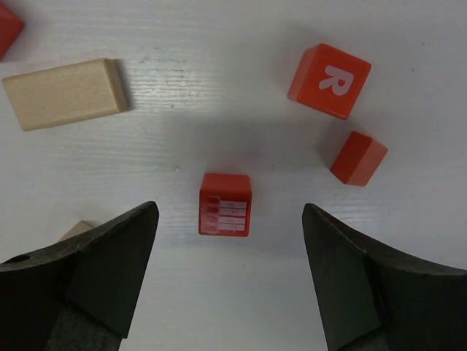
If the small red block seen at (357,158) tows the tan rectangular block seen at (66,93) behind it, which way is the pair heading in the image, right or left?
right
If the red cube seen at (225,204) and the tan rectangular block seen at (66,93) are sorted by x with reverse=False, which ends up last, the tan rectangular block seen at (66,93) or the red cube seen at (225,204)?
the red cube
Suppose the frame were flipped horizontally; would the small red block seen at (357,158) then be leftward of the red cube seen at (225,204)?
yes
